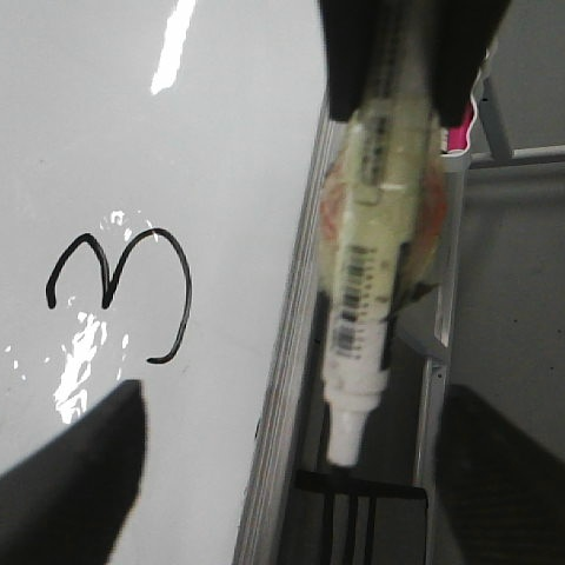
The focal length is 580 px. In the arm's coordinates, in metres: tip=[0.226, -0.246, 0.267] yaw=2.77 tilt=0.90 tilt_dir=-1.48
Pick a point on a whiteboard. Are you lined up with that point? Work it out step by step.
Whiteboard: at (52, 140)
Where the gripper would land if lowered vertically: (322, 434)
Gap right in the picture ≈ -0.150 m
Gap up in the picture ≈ 0.143 m
Picture right, in the arm's axes = (cos(yaw), sin(yaw)) = (cos(2.77), sin(2.77)) = (-0.932, 0.363)
Picture up, in the arm's axes = (-sin(yaw), cos(yaw)) = (-0.363, -0.932)
Move = gap right × picture right + gap up × picture up = -0.150 × (-0.932, 0.363) + 0.143 × (-0.363, -0.932) = (0.088, -0.188) m
Goal = tip + move = (0.226, -0.246) + (0.088, -0.188) = (0.314, -0.434) m
Length of the move = √(0.088² + (-0.188)²) = 0.208 m
Lined up (within 0.02 m)? 0.208 ≥ 0.02, so no
